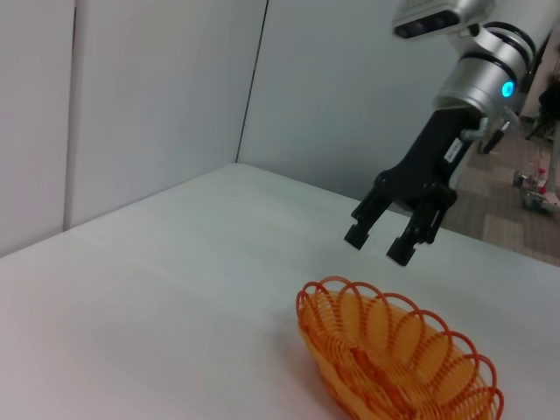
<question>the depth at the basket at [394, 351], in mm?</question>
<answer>458 millimetres.</answer>
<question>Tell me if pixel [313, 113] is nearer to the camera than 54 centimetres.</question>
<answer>No.</answer>
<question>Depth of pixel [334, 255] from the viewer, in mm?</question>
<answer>651 millimetres.</answer>
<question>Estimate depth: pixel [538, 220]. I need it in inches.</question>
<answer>101.6 inches.</answer>
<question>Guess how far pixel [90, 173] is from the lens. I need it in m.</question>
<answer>0.570 metres.</answer>
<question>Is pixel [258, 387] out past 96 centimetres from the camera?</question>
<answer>No.</answer>
